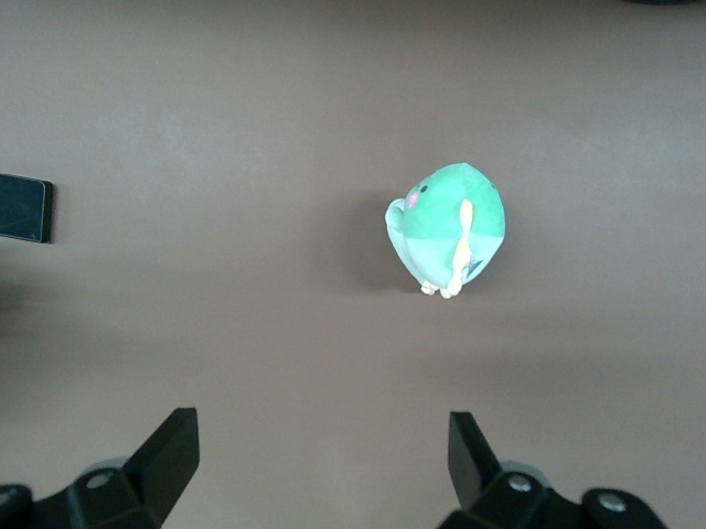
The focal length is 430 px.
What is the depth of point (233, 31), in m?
0.555
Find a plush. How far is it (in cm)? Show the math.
Position in the image: (447, 226)
Edges: (421, 182), (480, 272)
Size in pixels = √((480 - 421)² + (272 - 182)²) = 108 px
True size ≈ 10.9 cm
Depth = focal length · true size / size in pixels = 430 · 10.9 / 108 = 43.4 cm
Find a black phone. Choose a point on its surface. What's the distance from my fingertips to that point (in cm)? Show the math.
Where the fingertips would meet: at (327, 421), depth ≈ 16.4 cm
Black phone: at (25, 197), depth ≈ 57.5 cm
Ahead = object depth - fingertip depth = 57.5 - 16.4 = 41.1 cm
Right of the fingertips ≈ -43.8 cm
Down from the fingertips ≈ -15.3 cm
Total distance = √(ahead² + right² + down²) = √(41.1² + (-43.8)² + (-15.3)²) = 62.0 cm
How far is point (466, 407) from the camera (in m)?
0.612
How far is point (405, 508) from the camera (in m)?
0.632
